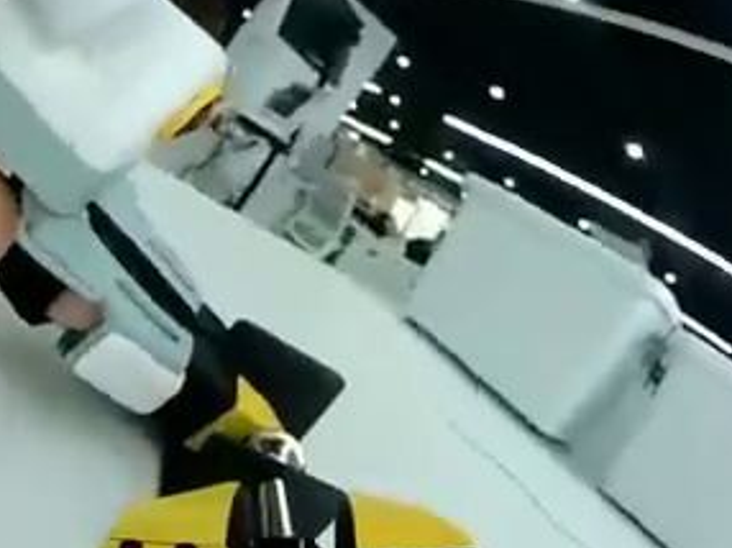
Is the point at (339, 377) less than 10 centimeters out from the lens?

No

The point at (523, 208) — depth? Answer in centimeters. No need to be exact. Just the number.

86

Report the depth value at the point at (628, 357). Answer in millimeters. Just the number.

751

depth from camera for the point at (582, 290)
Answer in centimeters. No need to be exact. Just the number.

76

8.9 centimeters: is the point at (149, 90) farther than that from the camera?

Yes

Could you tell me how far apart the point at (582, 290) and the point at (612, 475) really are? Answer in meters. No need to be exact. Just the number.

0.27

